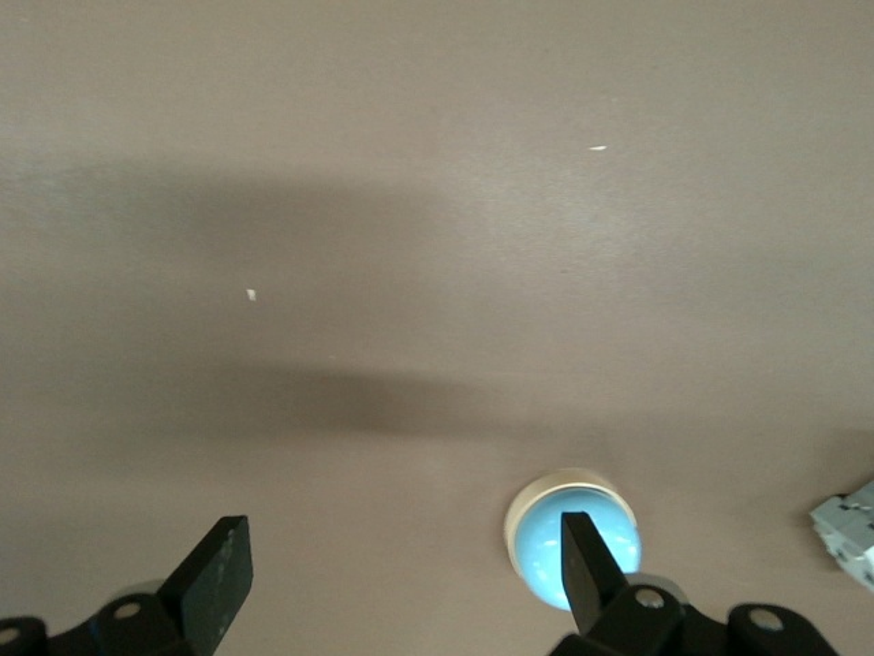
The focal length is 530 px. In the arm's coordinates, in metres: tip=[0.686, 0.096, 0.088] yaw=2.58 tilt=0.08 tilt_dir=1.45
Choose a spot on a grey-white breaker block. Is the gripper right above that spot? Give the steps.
Grey-white breaker block: pixel (844, 518)
Going straight down, the gripper lands at: (408, 419)
Error right in the picture ≈ 0.214 m
Error up in the picture ≈ -0.053 m
Picture right, in the arm's axes = (cos(yaw), sin(yaw)) = (cos(2.58), sin(2.58)) = (-0.846, 0.533)
Picture up, in the arm's axes = (-sin(yaw), cos(yaw)) = (-0.533, -0.846)
Move = error right · picture right + error up · picture up = 0.214 · (-0.846, 0.533) + (-0.053) · (-0.533, -0.846) = (-0.153, 0.159) m
Target = tip + move = (0.686, 0.096) + (-0.153, 0.159) = (0.533, 0.255) m
Distance to move = √((-0.153)² + 0.159²) = 0.221 m
Lined up (within 0.02 m)? 0.221 ≥ 0.02, so no
